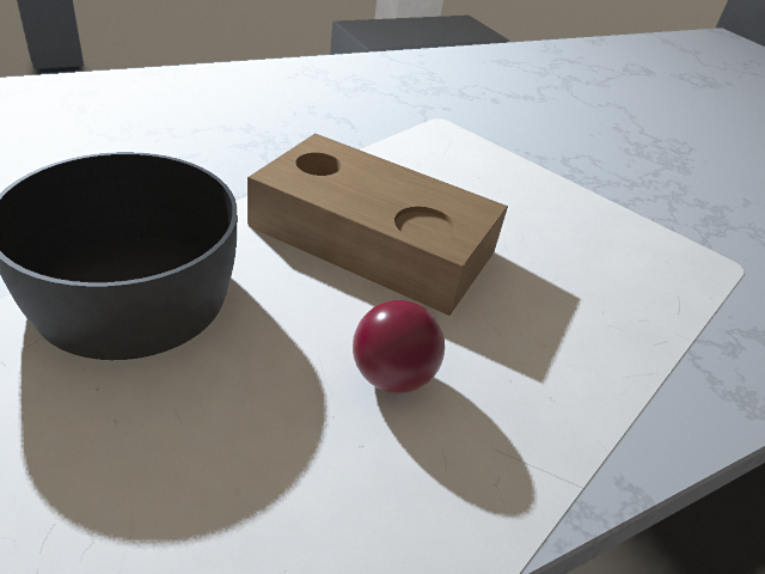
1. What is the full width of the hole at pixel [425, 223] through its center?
4.5 cm.
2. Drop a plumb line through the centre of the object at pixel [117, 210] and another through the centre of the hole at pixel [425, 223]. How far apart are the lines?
20.6 cm.
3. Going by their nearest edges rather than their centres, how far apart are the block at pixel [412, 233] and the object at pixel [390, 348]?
4.8 cm.
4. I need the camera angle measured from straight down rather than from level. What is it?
50 degrees.
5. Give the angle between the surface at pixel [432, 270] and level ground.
90 degrees.
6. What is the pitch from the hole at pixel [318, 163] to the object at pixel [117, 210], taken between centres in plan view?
16.9 cm.
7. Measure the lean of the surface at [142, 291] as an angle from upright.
1 degree.
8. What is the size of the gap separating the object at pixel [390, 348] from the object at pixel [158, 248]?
9.0 cm.
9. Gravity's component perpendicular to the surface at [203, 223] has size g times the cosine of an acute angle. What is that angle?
80 degrees.
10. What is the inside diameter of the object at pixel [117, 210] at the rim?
13.8 cm.
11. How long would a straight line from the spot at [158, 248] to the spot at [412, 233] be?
18.9 cm.
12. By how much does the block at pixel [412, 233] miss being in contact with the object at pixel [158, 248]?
4.1 cm.
